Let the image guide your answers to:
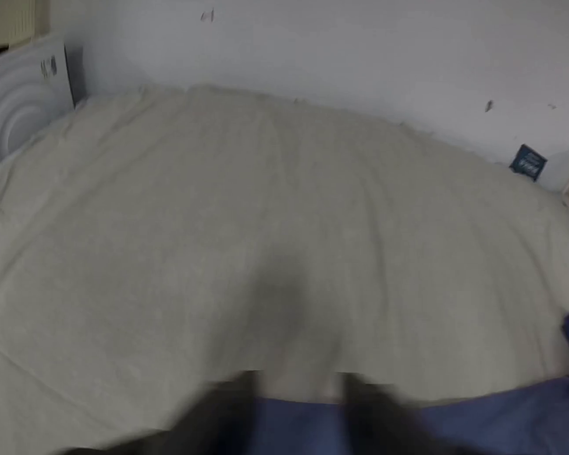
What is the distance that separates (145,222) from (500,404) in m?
0.399

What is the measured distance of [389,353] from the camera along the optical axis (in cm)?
17.0

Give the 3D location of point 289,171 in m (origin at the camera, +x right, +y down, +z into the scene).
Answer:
(0.006, -0.079, 0.348)

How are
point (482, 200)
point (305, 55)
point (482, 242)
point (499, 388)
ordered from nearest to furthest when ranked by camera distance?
1. point (499, 388)
2. point (482, 242)
3. point (482, 200)
4. point (305, 55)

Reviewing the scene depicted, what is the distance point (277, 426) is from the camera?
0.126 metres

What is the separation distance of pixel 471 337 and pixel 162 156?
0.469 meters

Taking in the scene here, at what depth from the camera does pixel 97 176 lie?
31.4 cm

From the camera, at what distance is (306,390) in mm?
148

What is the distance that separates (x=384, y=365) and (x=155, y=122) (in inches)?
22.71

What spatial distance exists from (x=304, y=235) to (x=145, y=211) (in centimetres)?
18.3

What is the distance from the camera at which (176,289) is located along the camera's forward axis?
197 mm

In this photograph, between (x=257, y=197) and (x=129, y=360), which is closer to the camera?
(x=129, y=360)

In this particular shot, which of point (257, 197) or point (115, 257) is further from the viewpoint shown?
point (257, 197)

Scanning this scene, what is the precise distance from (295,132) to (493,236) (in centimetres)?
39.7

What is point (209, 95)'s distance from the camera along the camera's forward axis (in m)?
0.636

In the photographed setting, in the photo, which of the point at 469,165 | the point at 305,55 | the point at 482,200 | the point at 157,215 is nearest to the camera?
the point at 157,215

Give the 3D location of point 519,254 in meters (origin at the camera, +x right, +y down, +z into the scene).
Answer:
(0.387, 0.029, 0.289)

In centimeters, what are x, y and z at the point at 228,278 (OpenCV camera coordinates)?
(-4.9, 4.3, 21.1)

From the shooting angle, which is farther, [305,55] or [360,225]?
[305,55]

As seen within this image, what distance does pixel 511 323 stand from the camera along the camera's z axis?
0.642 ft

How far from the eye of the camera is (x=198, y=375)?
149 millimetres

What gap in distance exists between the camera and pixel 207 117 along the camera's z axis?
49.1cm

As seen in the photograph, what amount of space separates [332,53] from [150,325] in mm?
836
